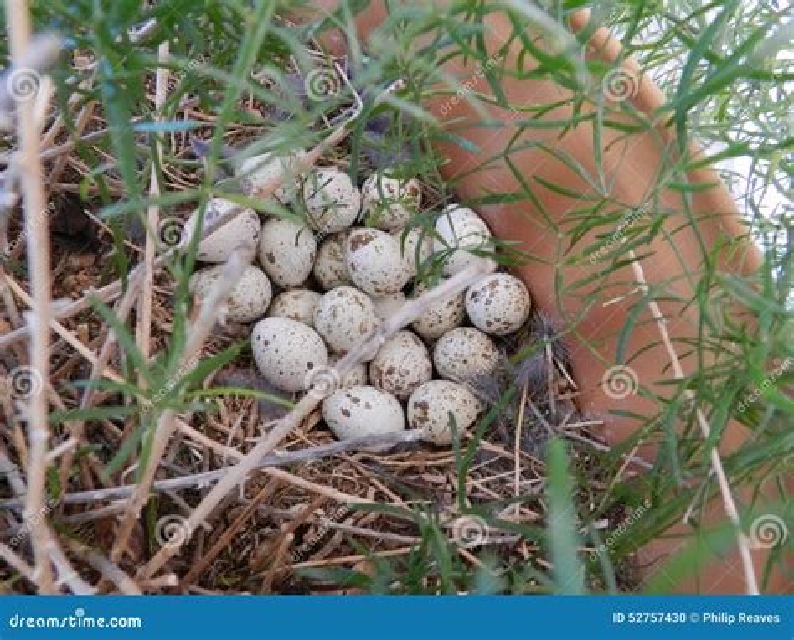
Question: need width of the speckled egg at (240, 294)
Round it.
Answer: 2 cm or so.

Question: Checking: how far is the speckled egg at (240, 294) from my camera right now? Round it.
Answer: Estimated at 53 cm.

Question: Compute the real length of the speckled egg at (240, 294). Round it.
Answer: Maybe 3 cm.

